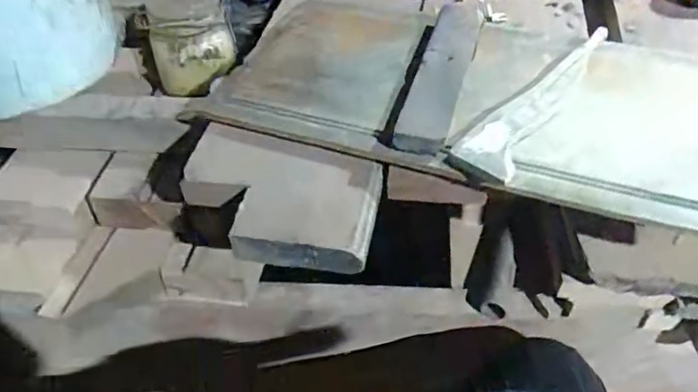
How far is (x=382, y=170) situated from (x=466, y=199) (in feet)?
0.28

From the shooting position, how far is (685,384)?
0.79 meters

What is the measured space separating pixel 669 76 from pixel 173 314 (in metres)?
0.62

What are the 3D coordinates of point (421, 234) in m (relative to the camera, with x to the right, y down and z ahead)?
(0.091, 0.047, 0.730)

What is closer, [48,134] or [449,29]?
[449,29]

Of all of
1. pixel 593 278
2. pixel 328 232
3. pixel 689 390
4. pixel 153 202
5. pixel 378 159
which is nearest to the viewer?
pixel 328 232

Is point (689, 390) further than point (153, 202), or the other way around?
point (689, 390)

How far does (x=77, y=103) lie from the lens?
716 mm

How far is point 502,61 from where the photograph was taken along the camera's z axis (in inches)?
23.95

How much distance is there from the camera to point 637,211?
485 mm

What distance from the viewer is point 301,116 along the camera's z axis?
1.913 ft

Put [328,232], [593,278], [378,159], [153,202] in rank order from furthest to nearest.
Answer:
[153,202]
[593,278]
[378,159]
[328,232]

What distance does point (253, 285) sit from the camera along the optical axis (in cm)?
69.7

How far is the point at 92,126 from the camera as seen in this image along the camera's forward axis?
2.327 feet

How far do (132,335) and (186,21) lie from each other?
40.1cm

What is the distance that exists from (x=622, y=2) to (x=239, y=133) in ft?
1.77

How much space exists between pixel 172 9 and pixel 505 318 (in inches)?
21.86

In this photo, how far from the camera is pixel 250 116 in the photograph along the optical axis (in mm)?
605

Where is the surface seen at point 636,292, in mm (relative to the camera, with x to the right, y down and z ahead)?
(303, 102, 617)

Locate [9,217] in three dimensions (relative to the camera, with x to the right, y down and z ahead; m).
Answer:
(-0.404, 0.024, 0.706)

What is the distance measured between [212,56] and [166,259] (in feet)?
0.94

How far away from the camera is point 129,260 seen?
2.312ft

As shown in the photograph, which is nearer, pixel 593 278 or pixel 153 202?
pixel 593 278
